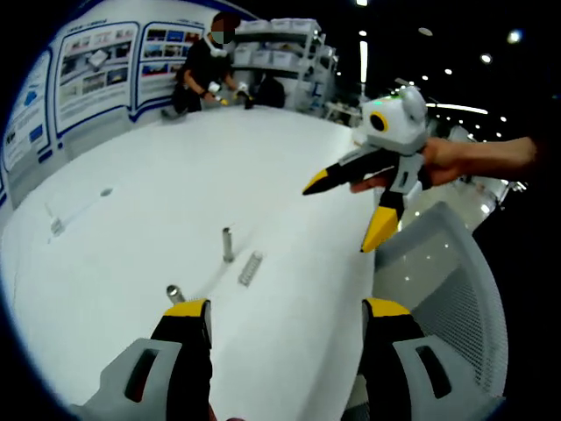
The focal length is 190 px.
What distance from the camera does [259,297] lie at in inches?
8.61

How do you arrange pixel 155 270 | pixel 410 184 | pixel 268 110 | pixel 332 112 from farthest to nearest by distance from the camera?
pixel 332 112 > pixel 268 110 > pixel 155 270 > pixel 410 184

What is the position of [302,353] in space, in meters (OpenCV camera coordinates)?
(0.022, 0.158, 0.169)

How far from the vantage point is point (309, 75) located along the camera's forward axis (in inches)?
97.34

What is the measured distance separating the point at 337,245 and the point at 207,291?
22.3 centimetres

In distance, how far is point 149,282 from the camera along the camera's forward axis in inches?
7.57

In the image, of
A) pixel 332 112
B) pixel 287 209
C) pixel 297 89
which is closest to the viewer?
pixel 287 209

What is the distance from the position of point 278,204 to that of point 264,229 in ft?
0.258

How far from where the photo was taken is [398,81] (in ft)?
13.005

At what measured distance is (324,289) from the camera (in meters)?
0.243

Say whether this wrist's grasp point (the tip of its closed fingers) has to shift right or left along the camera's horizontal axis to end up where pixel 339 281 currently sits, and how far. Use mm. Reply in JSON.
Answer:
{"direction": "right", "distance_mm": 80}

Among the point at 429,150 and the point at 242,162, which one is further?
the point at 242,162

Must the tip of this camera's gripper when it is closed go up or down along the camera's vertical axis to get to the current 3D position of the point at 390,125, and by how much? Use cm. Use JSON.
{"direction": "up", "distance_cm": 15.8}

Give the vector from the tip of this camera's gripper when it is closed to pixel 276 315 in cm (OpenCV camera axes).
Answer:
(-1.2, 6.4, 8.8)

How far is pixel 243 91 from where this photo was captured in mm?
1224

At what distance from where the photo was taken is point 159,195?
33.1 centimetres

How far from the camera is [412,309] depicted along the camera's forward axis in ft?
0.661

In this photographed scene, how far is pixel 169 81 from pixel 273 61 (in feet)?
4.486

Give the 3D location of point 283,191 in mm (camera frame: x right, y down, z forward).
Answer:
(0, -53, 418)

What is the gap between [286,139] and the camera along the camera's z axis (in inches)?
29.69

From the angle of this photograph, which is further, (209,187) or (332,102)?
(332,102)

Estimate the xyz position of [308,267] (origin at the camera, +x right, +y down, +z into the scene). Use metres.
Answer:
(0.038, 0.078, 0.270)

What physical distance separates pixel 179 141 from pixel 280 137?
0.423m

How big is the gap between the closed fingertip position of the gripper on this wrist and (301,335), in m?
0.112

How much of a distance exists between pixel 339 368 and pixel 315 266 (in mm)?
157

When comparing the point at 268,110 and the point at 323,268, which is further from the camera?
the point at 268,110

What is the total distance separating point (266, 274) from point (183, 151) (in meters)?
0.492
